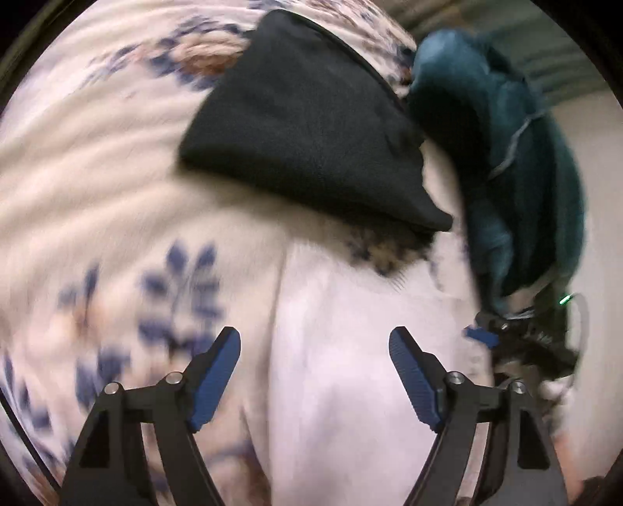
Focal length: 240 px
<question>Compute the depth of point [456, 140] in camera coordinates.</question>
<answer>39.2 centimetres</answer>
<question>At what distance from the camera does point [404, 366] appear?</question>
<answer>9.5 centimetres</answer>
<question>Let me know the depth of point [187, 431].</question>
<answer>4.7 centimetres</answer>
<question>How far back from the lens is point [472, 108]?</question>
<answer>29.6 centimetres</answer>
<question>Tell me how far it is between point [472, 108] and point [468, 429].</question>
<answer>49.1 centimetres</answer>
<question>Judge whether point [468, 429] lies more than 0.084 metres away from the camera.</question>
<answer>Nope</answer>
